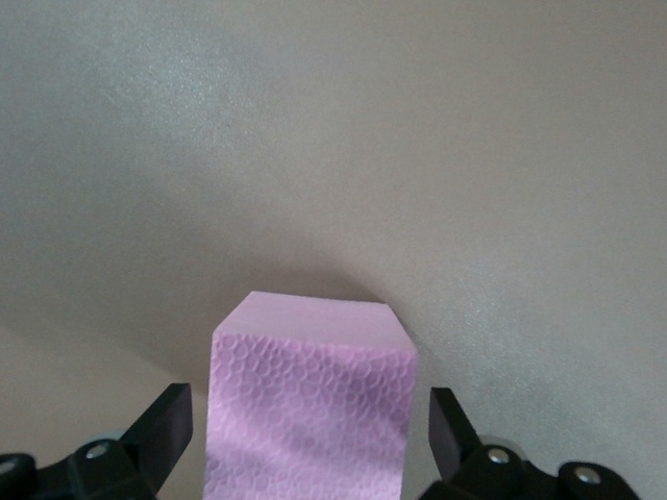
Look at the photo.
Input: Give the depth of point 73,398 relative to the camera.
A: 11.2cm B: 7.1cm C: 17.7cm
Output: C: 17.7cm
Input: How long would a straight line from point 73,398 to point 322,427 be?
A: 12.6cm B: 20.9cm C: 7.6cm
Output: A: 12.6cm
Input: Quick sanity check: point 128,359 more than 10cm out from the camera?
A: No B: Yes
Output: B: Yes
Input: Need depth of point 133,151 from the camera.
A: 10.0cm B: 28.5cm C: 16.9cm D: 48.1cm
Output: C: 16.9cm
Input: How far into the scene is point 322,427, counting from the camera?
A: 24.0cm B: 12.1cm
Output: B: 12.1cm
